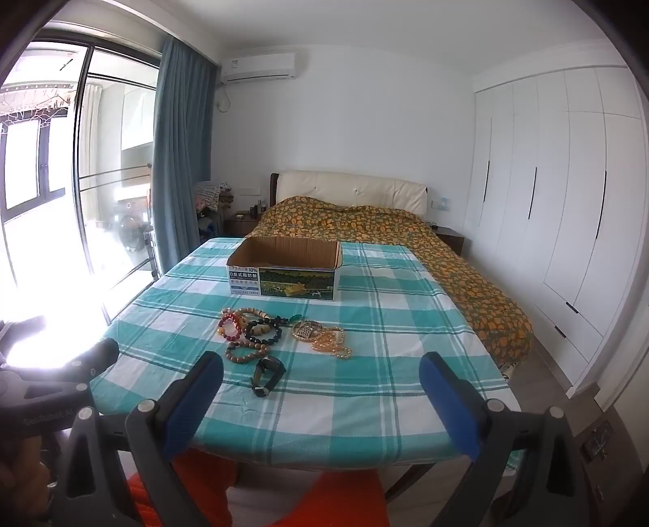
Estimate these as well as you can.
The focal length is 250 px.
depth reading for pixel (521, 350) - 3.1 ft
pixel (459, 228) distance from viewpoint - 9.1 ft
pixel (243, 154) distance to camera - 8.2 ft
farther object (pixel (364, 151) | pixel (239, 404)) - Pixel (364, 151)
